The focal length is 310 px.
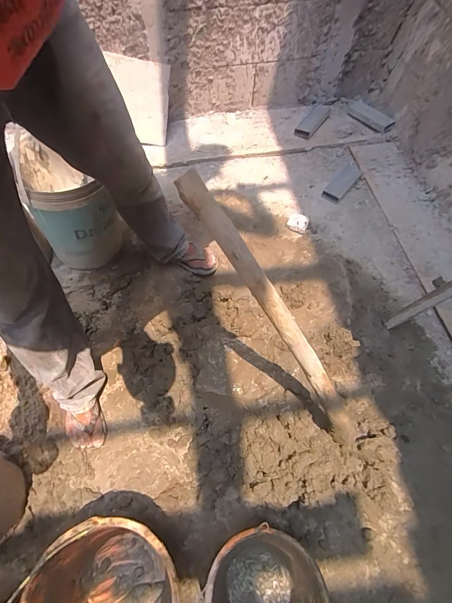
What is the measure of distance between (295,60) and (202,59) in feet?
1.281

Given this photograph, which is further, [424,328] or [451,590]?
[424,328]

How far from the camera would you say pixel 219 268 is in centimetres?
116.8

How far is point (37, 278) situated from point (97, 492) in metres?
0.596

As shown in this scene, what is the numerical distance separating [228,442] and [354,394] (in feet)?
1.415

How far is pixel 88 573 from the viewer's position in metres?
0.702

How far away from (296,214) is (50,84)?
0.941m

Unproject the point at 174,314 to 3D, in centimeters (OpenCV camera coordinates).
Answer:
(-18.2, 4.8, 106.0)

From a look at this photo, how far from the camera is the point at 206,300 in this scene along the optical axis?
1.084m

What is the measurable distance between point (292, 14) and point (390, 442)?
1.520 meters

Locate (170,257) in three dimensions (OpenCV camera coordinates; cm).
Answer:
(-20.0, -15.3, 109.4)

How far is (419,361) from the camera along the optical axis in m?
1.014

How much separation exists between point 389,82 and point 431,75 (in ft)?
0.755

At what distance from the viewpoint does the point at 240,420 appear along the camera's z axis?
0.767 meters

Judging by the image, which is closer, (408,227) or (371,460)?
(371,460)

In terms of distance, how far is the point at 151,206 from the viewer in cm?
87.3

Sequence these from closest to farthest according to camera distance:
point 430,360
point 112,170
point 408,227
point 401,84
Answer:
point 112,170
point 430,360
point 408,227
point 401,84

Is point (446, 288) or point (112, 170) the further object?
point (446, 288)

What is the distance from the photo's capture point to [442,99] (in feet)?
3.944

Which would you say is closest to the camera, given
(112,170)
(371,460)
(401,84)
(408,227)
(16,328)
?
(16,328)

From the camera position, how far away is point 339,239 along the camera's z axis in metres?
1.206

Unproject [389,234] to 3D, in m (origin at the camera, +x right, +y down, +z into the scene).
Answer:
(0.607, -0.247, 1.226)

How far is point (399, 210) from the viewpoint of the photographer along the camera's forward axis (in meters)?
1.309
